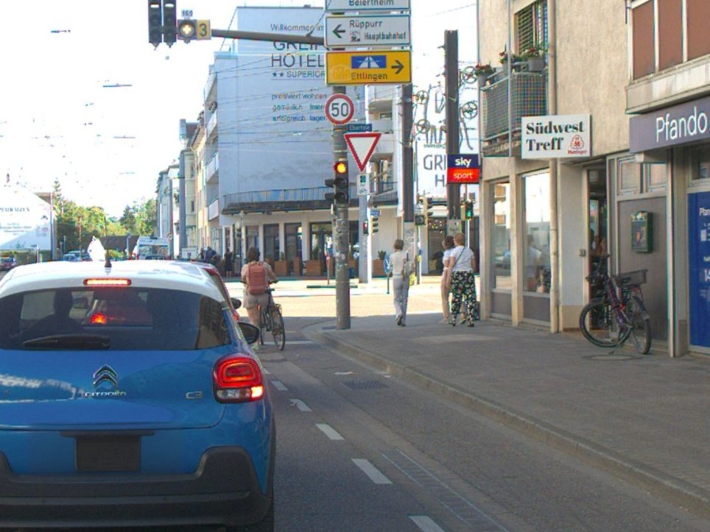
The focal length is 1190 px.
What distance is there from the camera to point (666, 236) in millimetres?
15932

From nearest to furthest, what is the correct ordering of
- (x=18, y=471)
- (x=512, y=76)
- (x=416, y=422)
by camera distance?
(x=18, y=471)
(x=416, y=422)
(x=512, y=76)

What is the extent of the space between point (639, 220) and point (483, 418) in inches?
234

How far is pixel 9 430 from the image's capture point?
5398 millimetres

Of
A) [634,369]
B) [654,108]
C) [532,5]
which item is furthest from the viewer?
[532,5]

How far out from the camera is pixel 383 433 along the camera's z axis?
10.7 m

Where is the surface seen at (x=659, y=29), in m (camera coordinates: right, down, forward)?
(3.55, -2.65, 14.35)

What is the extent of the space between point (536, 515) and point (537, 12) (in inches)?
573

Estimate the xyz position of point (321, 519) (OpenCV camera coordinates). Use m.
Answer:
(-0.20, 1.44, 7.10)

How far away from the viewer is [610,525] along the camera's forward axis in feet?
22.9

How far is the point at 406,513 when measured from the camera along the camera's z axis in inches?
289

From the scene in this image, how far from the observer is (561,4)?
756 inches

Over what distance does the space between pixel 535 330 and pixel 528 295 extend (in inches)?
63.2

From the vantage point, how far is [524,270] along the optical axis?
70.7ft

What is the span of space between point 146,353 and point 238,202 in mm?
68823

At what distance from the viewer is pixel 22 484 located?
5.31 m

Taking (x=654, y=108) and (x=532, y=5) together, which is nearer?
(x=654, y=108)

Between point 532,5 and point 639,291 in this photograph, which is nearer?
point 639,291

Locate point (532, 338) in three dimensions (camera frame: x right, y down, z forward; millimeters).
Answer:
(2679, 1042, 18511)

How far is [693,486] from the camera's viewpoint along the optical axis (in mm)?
7560

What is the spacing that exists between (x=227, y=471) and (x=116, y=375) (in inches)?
26.5

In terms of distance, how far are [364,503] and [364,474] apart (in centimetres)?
108
